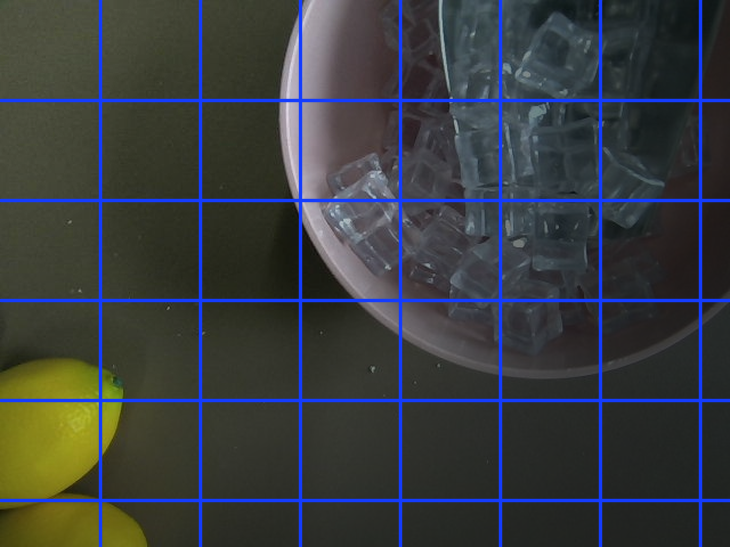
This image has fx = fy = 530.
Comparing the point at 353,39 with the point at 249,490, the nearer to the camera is the point at 353,39.
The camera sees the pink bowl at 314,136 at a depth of 23.0 cm.
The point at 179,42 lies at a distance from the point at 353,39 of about 11.7 cm.
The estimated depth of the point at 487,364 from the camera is 20.4 cm.
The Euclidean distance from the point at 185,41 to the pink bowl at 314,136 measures 12.6 cm.
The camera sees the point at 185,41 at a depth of 29.7 cm.
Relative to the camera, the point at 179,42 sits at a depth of 29.7 cm.
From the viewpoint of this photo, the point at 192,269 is 30.3 cm away.
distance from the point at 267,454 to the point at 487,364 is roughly 16.3 cm
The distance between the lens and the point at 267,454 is 30.7 cm.
